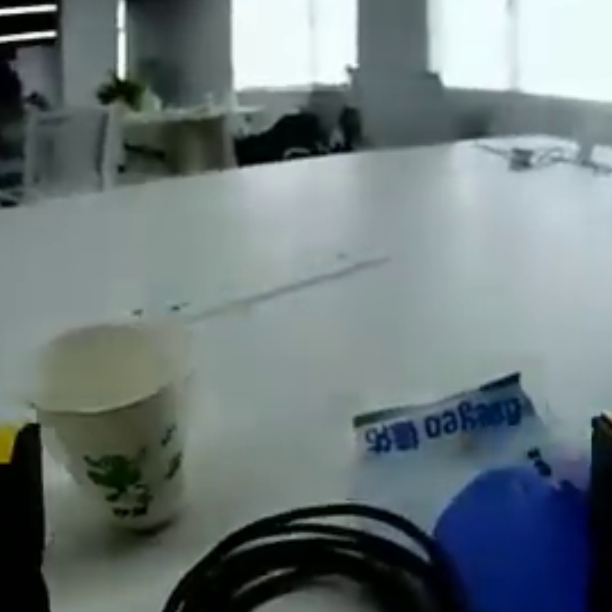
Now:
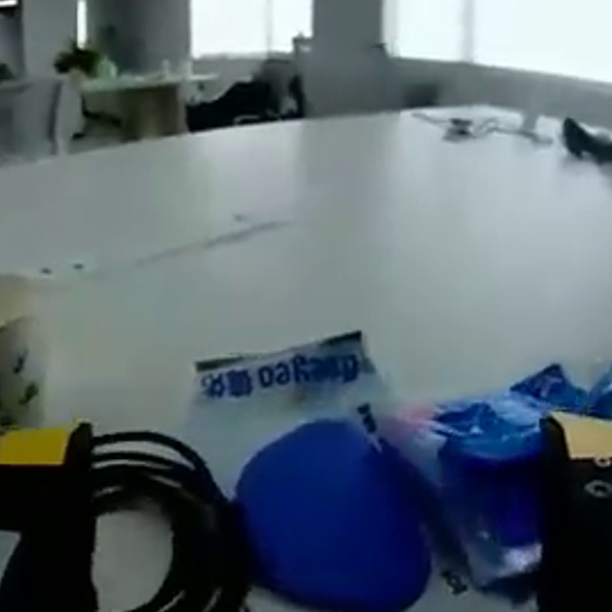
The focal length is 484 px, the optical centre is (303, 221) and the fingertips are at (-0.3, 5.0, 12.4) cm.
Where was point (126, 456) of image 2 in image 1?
[300, 529]
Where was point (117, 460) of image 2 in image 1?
[290, 534]
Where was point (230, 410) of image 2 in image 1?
[400, 465]
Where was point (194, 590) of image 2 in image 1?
out of view
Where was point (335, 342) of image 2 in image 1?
[496, 386]
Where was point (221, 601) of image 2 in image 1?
out of view
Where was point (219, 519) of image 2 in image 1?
[426, 586]
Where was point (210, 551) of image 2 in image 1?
out of view
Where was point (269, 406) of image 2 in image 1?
[439, 457]
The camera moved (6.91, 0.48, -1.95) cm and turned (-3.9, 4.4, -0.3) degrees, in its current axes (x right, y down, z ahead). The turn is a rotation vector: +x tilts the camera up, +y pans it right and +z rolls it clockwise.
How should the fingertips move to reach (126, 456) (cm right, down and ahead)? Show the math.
Same point in image 1: (300, 529)
Lens distortion: too large to triangulate
Estimated depth ≈ 20.3 cm
Right of the camera ≈ -8.6 cm
Down from the camera ≈ 11.4 cm
Offset = (right, down, depth) − fingertips = (-8.6, 11.4, 20.3) − (-0.3, 5.0, 12.4) = (-8.3, 6.4, 7.9) cm
Would closing now pinch that exact spot? no
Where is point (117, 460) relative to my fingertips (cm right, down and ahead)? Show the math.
Same point in image 1: (290, 534)
Lens distortion: too large to triangulate
Estimated depth ≈ 20.1 cm
Right of the camera ≈ -9.0 cm
Down from the camera ≈ 11.6 cm
Offset = (right, down, depth) − fingertips = (-9.0, 11.6, 20.1) − (-0.3, 5.0, 12.4) = (-8.7, 6.6, 7.7) cm
Would closing now pinch that exact spot? no
